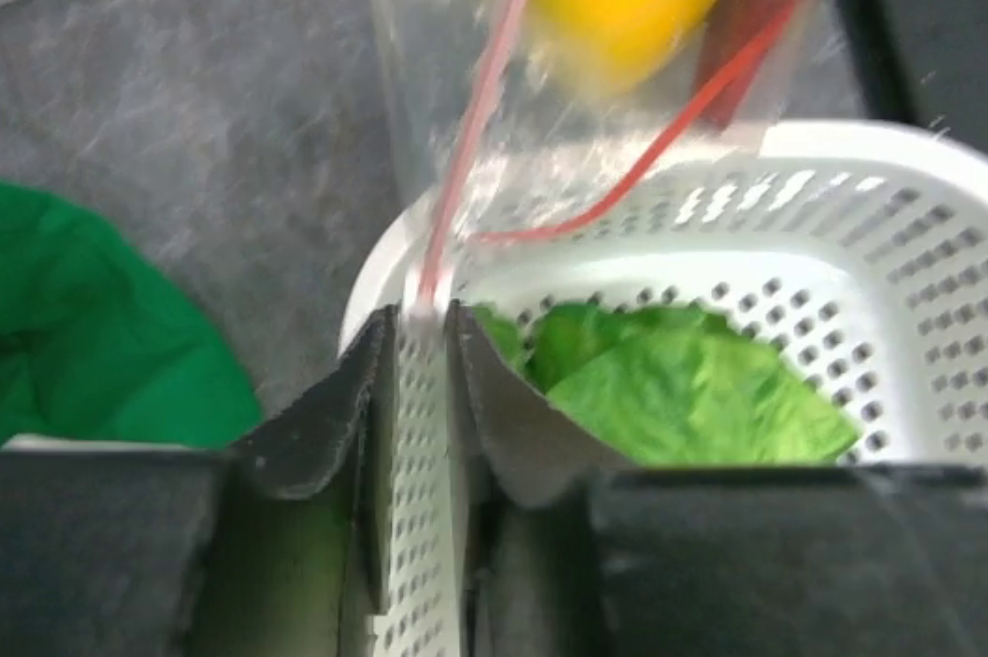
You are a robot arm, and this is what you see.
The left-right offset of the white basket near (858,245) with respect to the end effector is 0.172 m right.
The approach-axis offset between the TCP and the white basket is 0.100 m.
